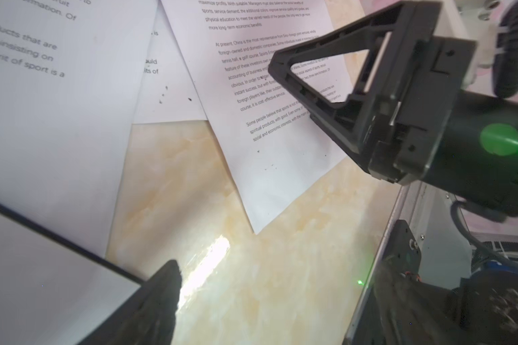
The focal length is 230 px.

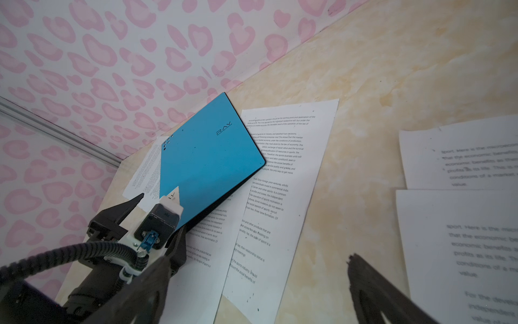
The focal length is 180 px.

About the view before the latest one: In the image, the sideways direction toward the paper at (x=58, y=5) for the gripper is left.
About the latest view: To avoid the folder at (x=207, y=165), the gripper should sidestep right.
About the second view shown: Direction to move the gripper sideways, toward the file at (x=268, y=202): right.
